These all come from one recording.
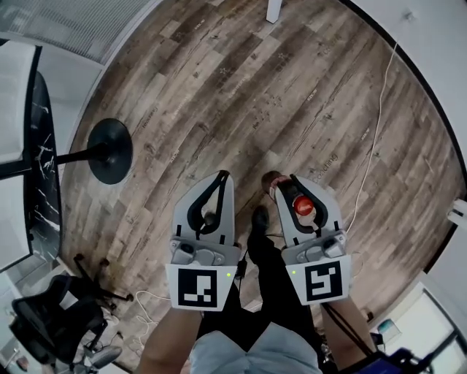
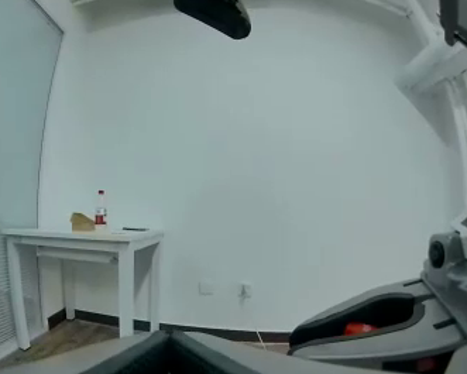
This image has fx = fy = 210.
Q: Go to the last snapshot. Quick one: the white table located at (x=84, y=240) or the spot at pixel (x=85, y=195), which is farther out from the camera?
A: spot at pixel (x=85, y=195)
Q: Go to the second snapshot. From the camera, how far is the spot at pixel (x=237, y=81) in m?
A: 1.51
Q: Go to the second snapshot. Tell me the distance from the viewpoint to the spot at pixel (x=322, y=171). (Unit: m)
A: 1.48
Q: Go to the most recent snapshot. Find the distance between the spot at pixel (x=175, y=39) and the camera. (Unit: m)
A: 1.53
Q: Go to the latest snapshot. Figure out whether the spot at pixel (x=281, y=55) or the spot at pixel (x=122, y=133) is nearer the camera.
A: spot at pixel (x=122, y=133)
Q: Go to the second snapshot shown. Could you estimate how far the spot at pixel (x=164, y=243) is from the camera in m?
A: 1.29
